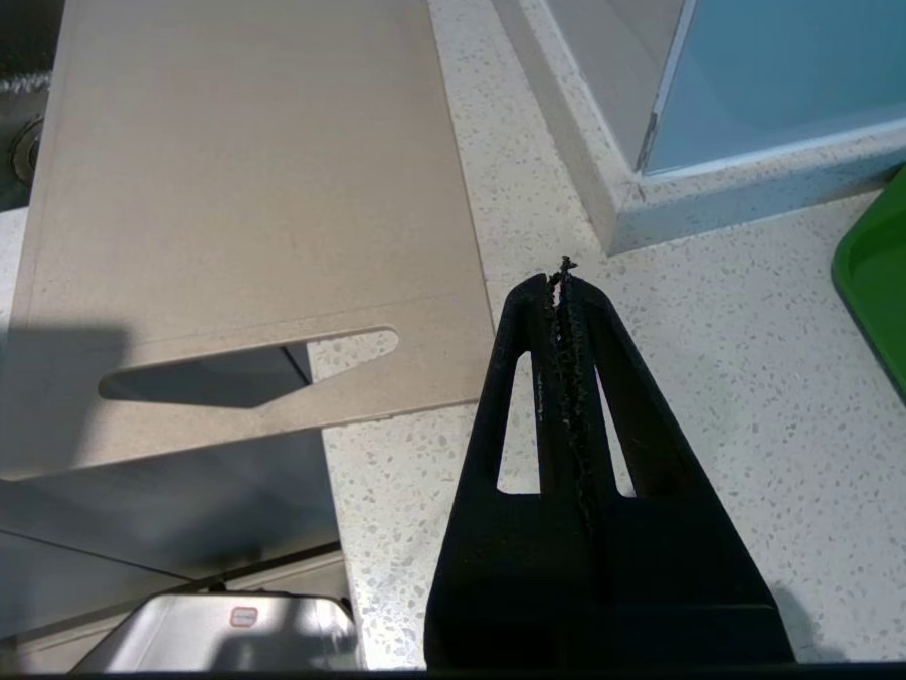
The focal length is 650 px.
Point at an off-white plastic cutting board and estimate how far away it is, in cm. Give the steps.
Location: (247, 218)
Edges: (26, 230), (457, 156)
Size in pixels = sqrt((457 - 26)^2 + (230 - 156)^2) = 437 px
True size: about 26.7 cm
Distance = focal length * true size / size in pixels = 650 * 26.7 / 437 = 39.7 cm
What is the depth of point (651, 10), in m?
0.27
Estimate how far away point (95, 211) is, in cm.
39.6
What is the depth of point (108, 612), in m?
1.00
